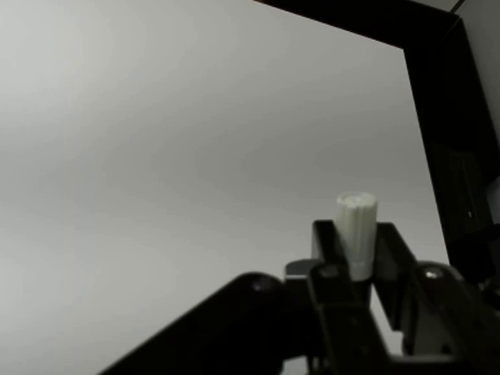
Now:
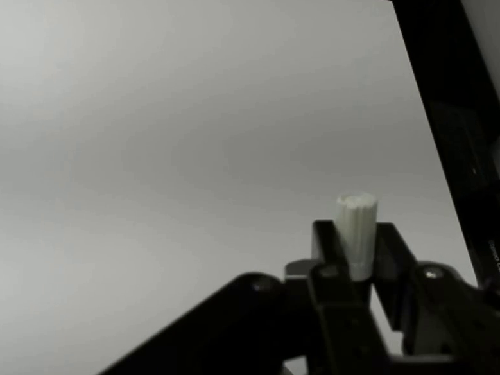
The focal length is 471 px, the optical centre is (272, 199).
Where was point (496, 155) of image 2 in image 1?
[491, 197]
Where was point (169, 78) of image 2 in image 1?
[191, 124]
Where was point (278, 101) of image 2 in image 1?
[290, 149]
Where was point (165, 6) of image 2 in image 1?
[190, 52]
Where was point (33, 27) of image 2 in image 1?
[69, 71]
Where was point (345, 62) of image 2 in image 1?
[354, 110]
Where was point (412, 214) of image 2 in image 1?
hidden
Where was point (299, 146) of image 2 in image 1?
[307, 193]
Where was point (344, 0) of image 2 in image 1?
[356, 47]
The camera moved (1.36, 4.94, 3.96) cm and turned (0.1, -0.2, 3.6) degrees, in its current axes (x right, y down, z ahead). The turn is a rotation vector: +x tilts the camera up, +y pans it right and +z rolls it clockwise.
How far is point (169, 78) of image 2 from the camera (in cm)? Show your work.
Same point in image 1: (191, 124)
Lens distortion: small
Without the rotation = (191, 124) rotated by (-0.1, 0.2, -3.6) degrees = (188, 130)
Disparity in y = 130 - 78 = 52 px
Pixels from centre = 130 - 199 = -69 px
Depth = (focal length × move down - pixels from centre × move ahead) / disparity = (471 × 4.94 - (-69) × 3.96) / 52 = (2326.74 - (-273.24)) / 52 = 2599.98 / 52 = 50.0 cm
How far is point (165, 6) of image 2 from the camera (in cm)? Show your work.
Same point in image 1: (190, 52)
Lens distortion: small
Without the rotation = (190, 52) rotated by (-0.1, 0.2, -3.6) degrees = (183, 58)
Disparity in y = 58 - 6 = 52 px
Pixels from centre = 58 - 199 = -141 px
Depth = (focal length × move down - pixels from centre × move ahead) / disparity = (471 × 4.94 - (-141) × 3.96) / 52 = (2326.74 - (-558.36)) / 52 = 2885.1 / 52 = 55.5 cm
